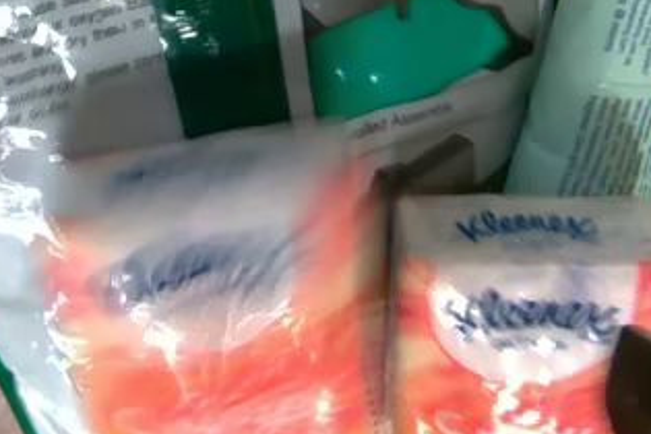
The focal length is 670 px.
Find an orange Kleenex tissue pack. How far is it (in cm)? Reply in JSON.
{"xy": [213, 244], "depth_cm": 10.4}
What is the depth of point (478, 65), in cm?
13.2
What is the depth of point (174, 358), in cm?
10.7
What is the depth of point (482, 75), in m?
0.13
